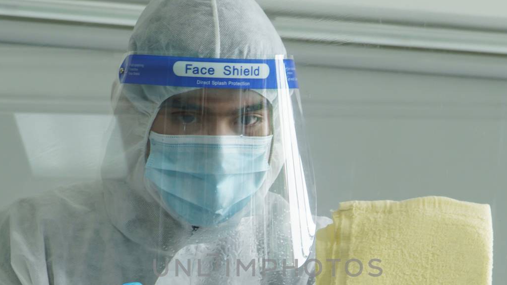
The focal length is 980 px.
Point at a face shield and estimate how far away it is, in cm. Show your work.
Location: (211, 153)
Edges: (117, 87), (315, 229)
Span in the image = √((315 - 117)² + (229 - 87)²) = 244 px
True span ≈ 29.3 cm
Distance from the camera = focal length · true span / span in the image = 980 · 29.3 / 244 = 117.7 cm
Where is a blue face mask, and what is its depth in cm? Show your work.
Location: (206, 173)
Edges: (146, 177), (268, 170)
Span in the image = √((268 - 146)² + (177 - 170)²) = 122 px
True span ≈ 14.6 cm
Distance from the camera = focal length · true span / span in the image = 980 · 14.6 / 122 = 117.3 cm
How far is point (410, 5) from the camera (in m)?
1.31
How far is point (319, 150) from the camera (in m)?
1.26
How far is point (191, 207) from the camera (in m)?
1.17
